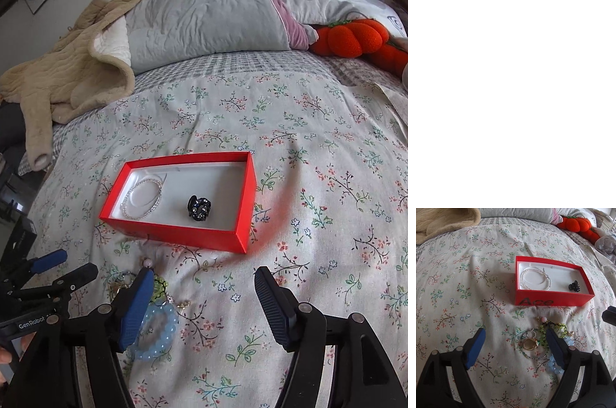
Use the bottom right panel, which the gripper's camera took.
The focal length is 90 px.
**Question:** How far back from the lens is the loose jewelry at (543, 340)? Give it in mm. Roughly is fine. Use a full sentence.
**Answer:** The scene depth at the loose jewelry at (543, 340) is 172 millimetres.

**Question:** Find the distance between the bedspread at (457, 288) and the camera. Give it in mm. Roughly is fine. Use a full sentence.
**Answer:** Relative to the camera, the bedspread at (457, 288) sits at a depth of 194 millimetres.

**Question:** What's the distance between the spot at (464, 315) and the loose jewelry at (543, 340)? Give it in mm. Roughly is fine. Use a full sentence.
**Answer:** The distance separating the spot at (464, 315) and the loose jewelry at (543, 340) is roughly 164 millimetres.

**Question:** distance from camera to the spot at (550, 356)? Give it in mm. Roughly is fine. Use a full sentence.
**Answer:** Looking through the camera, the spot at (550, 356) is about 160 millimetres away.

